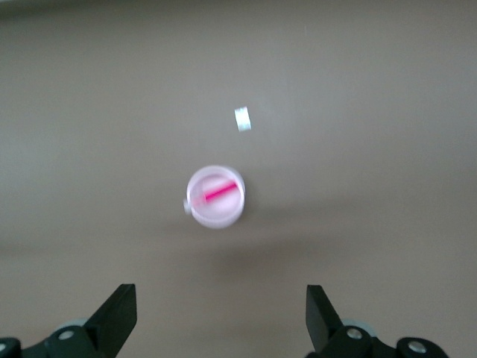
remaining gripper advance to the pink marker at (x=218, y=193), in inches? Round it. Spell it out.
Fourteen inches.
The pink marker at (x=218, y=193) is to the right of the end effector, true?
No.
